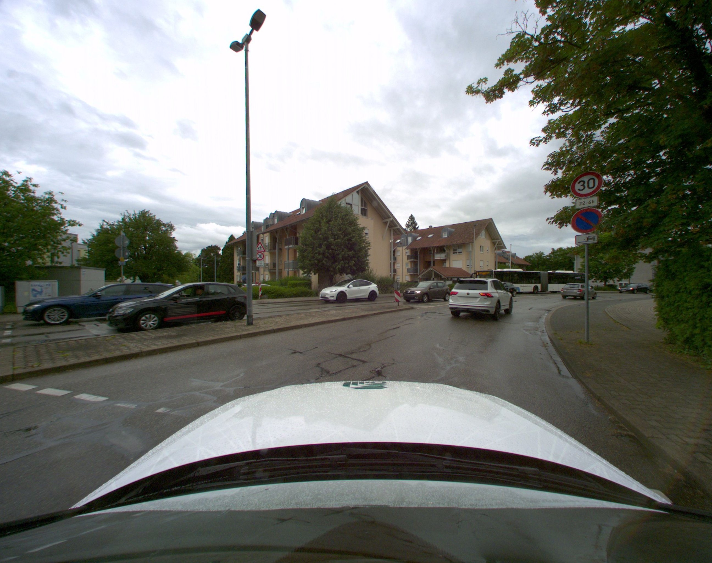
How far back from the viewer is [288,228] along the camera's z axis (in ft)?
112

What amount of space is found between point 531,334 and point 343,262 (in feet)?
54.6

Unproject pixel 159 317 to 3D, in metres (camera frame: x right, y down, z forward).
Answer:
(-6.04, 1.10, 7.98)

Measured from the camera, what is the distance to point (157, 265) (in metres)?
33.5

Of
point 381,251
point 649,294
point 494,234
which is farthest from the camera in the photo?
point 494,234

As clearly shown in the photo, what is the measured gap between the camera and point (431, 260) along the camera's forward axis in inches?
2200

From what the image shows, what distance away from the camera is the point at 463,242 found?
155 ft

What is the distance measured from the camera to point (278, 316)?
9833mm

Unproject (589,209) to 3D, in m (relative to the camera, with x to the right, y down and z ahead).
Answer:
(5.41, -1.66, 6.31)

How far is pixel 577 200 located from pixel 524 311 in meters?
9.43

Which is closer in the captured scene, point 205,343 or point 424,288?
point 205,343

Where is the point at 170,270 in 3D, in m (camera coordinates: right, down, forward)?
(-24.43, -1.16, 34.12)

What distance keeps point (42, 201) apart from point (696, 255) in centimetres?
2415

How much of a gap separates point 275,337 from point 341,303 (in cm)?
1105

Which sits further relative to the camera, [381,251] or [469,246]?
[469,246]

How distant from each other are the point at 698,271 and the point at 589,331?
157 inches

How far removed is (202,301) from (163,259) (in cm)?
3623

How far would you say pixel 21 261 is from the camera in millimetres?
11909

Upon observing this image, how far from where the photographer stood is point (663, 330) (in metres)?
5.74

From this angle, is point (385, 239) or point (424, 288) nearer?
point (424, 288)

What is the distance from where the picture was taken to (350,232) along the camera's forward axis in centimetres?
2413

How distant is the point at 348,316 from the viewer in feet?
33.5

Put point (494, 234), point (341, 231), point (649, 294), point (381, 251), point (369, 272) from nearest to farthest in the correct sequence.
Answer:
1. point (649, 294)
2. point (341, 231)
3. point (369, 272)
4. point (381, 251)
5. point (494, 234)
